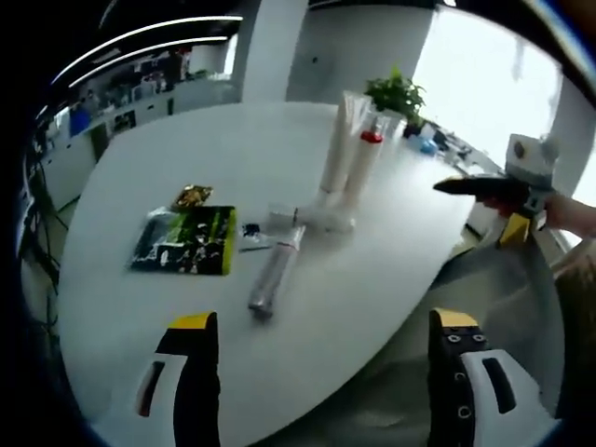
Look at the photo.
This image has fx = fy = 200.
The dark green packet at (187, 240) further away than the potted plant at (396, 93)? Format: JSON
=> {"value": false}
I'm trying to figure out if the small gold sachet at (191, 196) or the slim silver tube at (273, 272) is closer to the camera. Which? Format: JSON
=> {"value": "slim silver tube"}
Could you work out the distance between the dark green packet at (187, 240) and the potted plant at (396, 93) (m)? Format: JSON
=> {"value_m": 1.069}
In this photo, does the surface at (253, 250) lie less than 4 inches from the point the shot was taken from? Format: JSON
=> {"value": false}
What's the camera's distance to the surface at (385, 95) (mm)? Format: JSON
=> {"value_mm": 805}
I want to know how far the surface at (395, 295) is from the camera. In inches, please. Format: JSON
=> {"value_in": 9.0}
